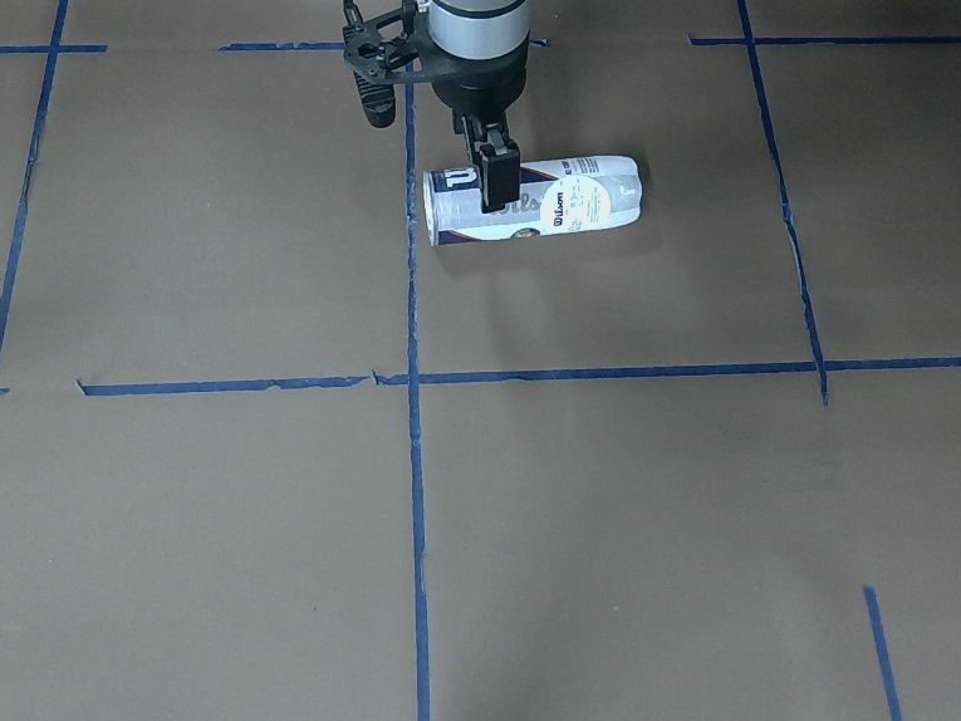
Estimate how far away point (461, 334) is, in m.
0.85
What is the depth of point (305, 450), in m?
0.81
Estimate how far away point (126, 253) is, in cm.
87.6
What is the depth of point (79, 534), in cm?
76.3
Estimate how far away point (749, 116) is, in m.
0.97
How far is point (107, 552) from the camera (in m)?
0.76
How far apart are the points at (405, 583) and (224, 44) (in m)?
0.62
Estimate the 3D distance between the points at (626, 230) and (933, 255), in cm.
32.9
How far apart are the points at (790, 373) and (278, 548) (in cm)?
51.2
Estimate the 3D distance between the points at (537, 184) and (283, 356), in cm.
29.8
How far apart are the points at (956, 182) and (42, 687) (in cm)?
101.9
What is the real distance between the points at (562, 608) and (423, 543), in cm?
13.3
